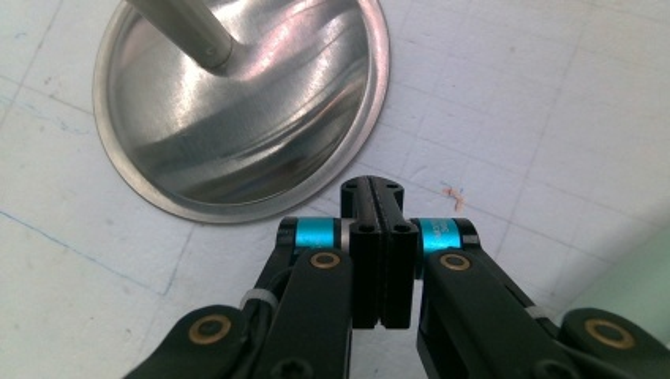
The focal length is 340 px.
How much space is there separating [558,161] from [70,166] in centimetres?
22.6

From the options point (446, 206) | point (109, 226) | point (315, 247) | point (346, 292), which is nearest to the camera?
point (346, 292)

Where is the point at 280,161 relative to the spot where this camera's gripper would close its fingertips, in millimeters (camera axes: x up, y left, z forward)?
(19, 33, 35)

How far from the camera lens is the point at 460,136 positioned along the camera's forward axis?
14.4cm

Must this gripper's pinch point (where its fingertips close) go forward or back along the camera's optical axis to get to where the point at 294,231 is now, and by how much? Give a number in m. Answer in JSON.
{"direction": "back", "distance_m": 0.030}

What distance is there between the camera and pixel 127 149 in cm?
16.4

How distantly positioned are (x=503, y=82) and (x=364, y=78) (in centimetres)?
5.9

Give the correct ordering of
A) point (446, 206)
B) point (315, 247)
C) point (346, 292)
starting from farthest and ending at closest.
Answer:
point (446, 206) > point (315, 247) > point (346, 292)

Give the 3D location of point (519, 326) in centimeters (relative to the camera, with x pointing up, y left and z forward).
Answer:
(-2.1, -2.8, 5.2)

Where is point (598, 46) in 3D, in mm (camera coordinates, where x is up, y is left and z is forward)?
(59, -108, 140)

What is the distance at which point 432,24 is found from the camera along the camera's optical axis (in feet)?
0.499

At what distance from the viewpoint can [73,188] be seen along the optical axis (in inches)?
6.68

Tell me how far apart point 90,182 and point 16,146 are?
1.99 inches

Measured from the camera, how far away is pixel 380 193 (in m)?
0.097

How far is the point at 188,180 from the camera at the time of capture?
154 millimetres

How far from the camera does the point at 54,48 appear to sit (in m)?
0.182

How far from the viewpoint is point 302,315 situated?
5.6cm

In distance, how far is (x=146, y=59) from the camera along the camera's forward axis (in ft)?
0.549

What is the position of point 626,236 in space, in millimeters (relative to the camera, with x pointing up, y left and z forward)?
(-18, -111, 130)

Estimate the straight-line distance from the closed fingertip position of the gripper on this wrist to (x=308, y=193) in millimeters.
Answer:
40

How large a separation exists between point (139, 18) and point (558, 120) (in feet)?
0.652

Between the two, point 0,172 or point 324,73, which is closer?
point 324,73

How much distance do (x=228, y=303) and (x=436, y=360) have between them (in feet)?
0.351

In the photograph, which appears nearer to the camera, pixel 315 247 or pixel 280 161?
pixel 315 247

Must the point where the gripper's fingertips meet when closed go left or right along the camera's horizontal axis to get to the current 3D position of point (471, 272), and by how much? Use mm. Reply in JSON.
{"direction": "right", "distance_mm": 17}

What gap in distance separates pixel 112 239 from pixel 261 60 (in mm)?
110
